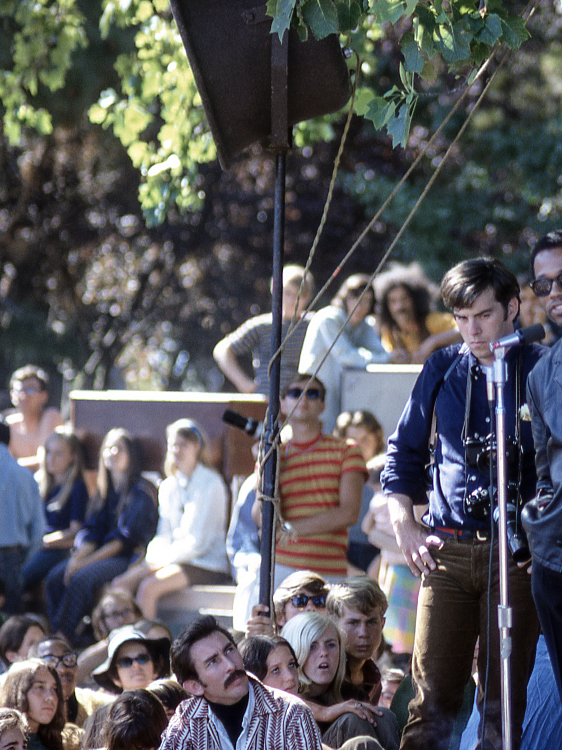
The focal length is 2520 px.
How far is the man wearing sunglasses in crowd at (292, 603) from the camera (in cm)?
1136.7
